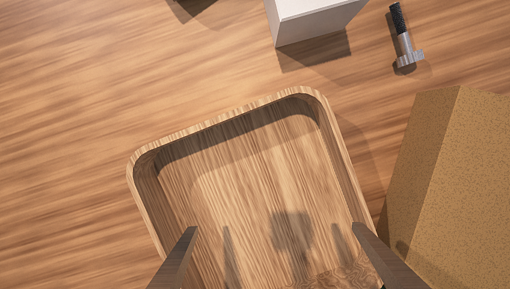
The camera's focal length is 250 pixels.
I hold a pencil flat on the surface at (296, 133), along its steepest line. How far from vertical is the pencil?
90°.
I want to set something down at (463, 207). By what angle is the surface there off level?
0°.
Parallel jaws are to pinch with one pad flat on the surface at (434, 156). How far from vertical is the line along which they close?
90°.
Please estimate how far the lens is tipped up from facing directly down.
6°.
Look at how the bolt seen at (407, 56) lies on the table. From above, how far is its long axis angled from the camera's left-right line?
70°.
